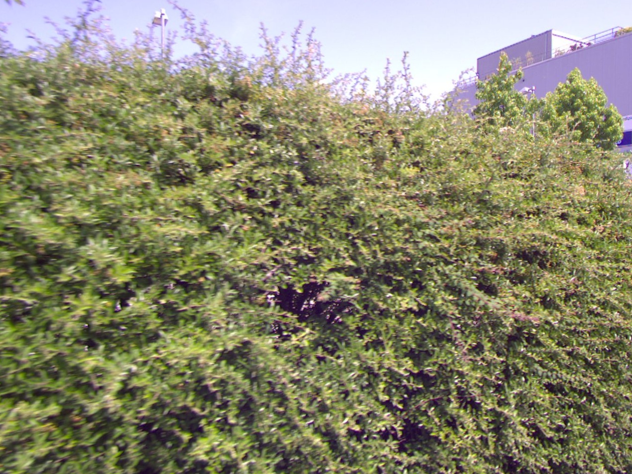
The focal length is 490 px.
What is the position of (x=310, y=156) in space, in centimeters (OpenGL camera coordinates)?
(-2, 30, -189)

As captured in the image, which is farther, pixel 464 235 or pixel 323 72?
pixel 323 72

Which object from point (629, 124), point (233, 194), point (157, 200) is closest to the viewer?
point (157, 200)

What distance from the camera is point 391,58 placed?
2391mm

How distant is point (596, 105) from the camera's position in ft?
66.1

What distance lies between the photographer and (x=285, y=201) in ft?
5.66

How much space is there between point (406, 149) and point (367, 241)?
56cm

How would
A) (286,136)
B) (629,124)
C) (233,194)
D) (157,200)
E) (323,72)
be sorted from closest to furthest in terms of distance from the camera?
1. (157,200)
2. (233,194)
3. (286,136)
4. (323,72)
5. (629,124)

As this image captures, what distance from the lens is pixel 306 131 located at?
1.78 m

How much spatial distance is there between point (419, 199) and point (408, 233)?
146 mm

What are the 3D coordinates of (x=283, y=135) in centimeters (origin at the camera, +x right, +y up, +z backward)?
(-12, 36, -180)

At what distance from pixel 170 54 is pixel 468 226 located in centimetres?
155

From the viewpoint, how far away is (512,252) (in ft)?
7.12

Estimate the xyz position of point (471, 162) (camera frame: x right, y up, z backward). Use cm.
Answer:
(72, 33, -223)

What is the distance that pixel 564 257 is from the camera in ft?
7.07

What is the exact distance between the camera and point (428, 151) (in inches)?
82.1

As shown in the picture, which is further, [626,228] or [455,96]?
[626,228]

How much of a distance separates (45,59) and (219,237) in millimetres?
1067

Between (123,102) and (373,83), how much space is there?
3191cm

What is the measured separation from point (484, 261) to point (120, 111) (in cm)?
3252

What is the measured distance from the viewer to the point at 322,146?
1892mm

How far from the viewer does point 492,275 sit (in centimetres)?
199

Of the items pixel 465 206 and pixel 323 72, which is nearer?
pixel 465 206
